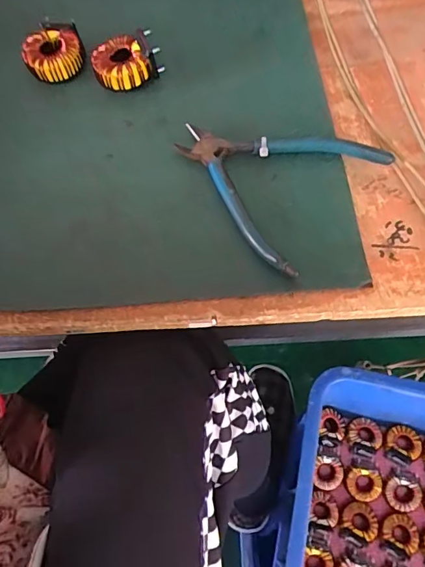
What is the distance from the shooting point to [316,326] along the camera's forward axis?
0.824 meters

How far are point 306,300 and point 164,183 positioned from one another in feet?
0.459

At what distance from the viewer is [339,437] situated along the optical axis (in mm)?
615

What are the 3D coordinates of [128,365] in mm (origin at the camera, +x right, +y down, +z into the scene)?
(-59, 57, 308)

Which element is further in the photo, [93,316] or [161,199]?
[161,199]

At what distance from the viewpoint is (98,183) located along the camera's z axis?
1.118ft

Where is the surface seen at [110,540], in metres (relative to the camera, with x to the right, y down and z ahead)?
(-0.067, 0.168, 0.288)

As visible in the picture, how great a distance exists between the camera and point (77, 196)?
0.340 m

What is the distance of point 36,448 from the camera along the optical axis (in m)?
0.358

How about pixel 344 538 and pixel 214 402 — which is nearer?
pixel 214 402

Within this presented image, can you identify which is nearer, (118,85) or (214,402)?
(214,402)

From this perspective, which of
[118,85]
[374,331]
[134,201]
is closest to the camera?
[134,201]

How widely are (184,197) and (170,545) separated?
0.792ft

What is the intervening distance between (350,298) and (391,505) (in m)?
0.443

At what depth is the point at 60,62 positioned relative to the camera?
0.353 metres

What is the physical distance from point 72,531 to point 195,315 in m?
0.162

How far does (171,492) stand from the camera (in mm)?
300

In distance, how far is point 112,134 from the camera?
343 mm

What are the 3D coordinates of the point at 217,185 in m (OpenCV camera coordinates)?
(0.004, -0.070, 0.315)

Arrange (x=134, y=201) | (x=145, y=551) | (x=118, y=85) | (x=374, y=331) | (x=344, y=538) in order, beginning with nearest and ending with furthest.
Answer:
(x=145, y=551) < (x=134, y=201) < (x=118, y=85) < (x=344, y=538) < (x=374, y=331)

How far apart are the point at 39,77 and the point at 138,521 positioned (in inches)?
14.00

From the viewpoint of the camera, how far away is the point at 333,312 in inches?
11.43

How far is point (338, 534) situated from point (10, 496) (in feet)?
1.405
